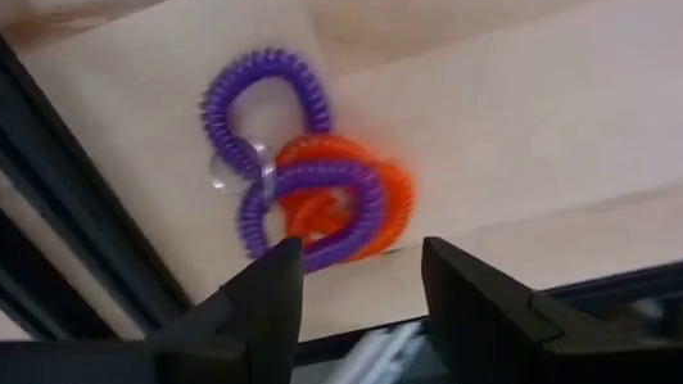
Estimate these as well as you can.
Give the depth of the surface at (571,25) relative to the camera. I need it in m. 0.150
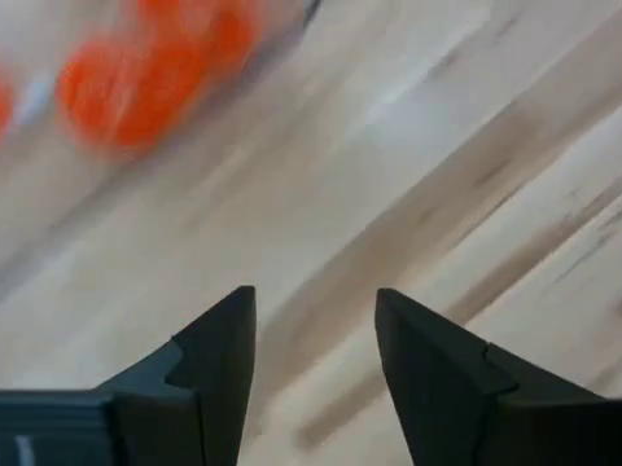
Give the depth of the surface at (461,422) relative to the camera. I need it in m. 0.069
